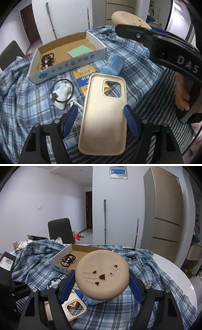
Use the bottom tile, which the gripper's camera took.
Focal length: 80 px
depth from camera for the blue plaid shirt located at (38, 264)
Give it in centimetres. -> 30 centimetres
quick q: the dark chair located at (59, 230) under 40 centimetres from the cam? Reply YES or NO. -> NO
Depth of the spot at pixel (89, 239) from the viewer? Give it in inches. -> 112 inches
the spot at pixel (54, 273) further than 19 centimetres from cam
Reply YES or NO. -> YES
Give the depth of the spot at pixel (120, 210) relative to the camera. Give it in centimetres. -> 120 centimetres
